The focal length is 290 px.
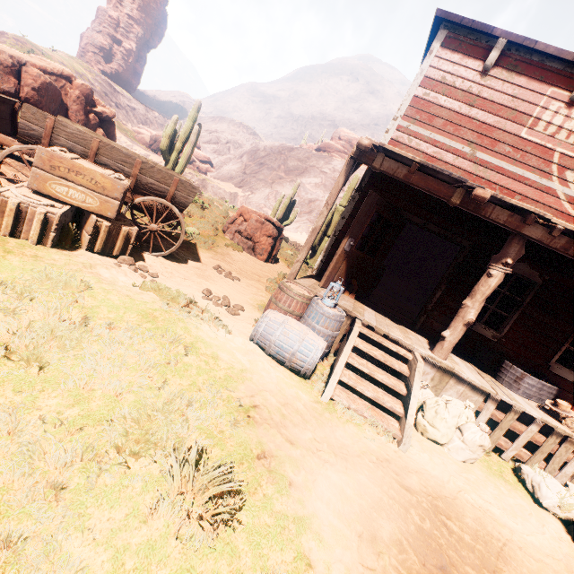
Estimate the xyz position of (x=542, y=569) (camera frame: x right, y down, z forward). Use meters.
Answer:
(2.70, 2.98, 3.04)

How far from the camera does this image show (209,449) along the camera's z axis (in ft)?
7.99

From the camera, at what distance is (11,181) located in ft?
17.5

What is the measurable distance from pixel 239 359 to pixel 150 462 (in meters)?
1.65

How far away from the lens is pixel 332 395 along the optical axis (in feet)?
13.0

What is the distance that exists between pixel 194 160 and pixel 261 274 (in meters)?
42.5

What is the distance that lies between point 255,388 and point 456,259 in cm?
562

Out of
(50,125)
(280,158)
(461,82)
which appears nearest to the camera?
(50,125)

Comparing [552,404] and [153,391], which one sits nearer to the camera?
[153,391]

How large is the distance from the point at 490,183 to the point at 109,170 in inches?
293

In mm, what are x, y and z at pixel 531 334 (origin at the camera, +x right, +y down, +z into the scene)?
(5405, 1041, 6348)

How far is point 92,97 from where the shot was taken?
11672 mm

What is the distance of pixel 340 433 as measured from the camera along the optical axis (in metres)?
3.42

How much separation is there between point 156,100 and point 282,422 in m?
83.4

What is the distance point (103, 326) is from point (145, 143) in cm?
4767

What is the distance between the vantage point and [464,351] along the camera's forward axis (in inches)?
265

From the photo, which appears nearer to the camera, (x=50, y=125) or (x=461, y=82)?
(x=50, y=125)

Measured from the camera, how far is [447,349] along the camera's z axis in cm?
514

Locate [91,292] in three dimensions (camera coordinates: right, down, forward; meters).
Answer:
(-2.32, 0.07, 3.40)

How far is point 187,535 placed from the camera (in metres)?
1.87

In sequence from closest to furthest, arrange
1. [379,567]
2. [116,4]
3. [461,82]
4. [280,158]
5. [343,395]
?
[379,567]
[343,395]
[461,82]
[280,158]
[116,4]

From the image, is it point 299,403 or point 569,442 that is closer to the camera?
point 299,403

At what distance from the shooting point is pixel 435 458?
4008 millimetres
